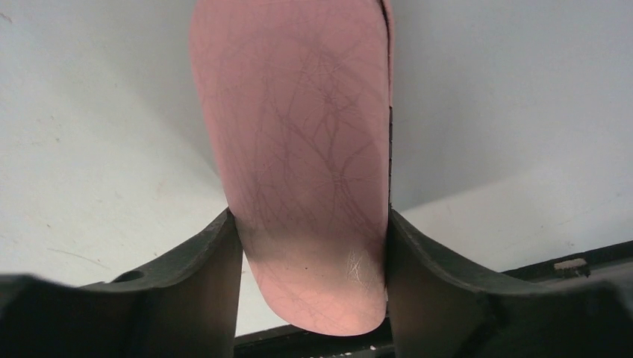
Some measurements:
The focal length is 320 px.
Q1. From the camera's viewpoint, is the spot at pixel (387, 112) closer in than the spot at pixel (159, 226)? (Y/N)
A1. Y

Q2. Give the depth of the spot at pixel (440, 112) relative to the camera.
A2. That's 12.4 cm.

Q3. How much distance separates the camera from the spot at pixel (233, 227)?
A3. About 12.1 cm from the camera.

Q4. What's the camera depth reading for the spot at pixel (515, 195)?
A4. Around 14.1 cm.

Q5. Say how far the spot at pixel (440, 112) is from the spot at pixel (123, 83).
A5. Roughly 12.7 cm in a straight line.

